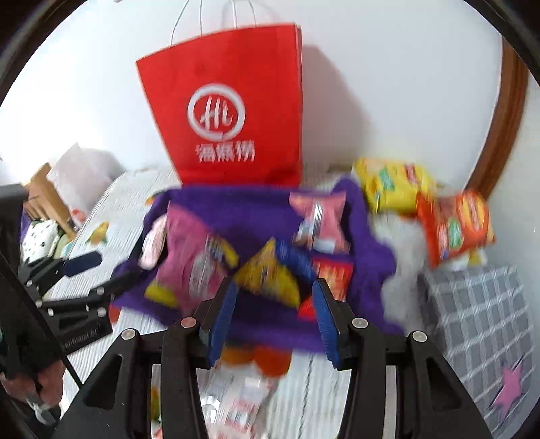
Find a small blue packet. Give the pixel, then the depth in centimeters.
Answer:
(296, 260), 21.9 centimeters

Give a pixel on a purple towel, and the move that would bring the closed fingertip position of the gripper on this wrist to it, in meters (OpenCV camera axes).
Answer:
(243, 206), offset (-0.049, -0.074, 0.196)

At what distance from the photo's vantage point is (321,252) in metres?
0.269

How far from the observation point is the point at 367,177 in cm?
31.6

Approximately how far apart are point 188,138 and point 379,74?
34.4 cm

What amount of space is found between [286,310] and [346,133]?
33.6 cm

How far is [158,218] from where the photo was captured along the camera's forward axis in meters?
0.297

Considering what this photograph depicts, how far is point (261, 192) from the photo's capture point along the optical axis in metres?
0.313

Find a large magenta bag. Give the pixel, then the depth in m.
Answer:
[189, 257], 0.191 m

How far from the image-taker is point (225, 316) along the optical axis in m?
0.087

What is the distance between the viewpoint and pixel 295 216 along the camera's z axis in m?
0.310

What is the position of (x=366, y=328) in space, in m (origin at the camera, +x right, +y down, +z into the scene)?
(0.037, 0.039, 0.071)

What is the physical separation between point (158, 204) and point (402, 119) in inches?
18.87

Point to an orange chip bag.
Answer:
(455, 226)

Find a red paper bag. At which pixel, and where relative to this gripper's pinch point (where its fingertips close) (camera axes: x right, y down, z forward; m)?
[230,105], offset (-0.058, -0.200, 0.102)

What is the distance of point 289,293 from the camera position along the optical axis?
0.209m

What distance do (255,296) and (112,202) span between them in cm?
42.6

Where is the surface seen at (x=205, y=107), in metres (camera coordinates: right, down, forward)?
(-0.092, -0.167, 0.235)

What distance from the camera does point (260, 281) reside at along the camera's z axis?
219mm

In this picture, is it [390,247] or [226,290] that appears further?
[390,247]

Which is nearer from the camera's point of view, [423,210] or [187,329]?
[187,329]

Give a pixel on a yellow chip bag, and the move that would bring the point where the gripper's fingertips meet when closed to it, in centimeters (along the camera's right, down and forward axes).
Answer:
(391,186), offset (18.6, -10.7, 15.9)

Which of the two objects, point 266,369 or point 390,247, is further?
point 390,247
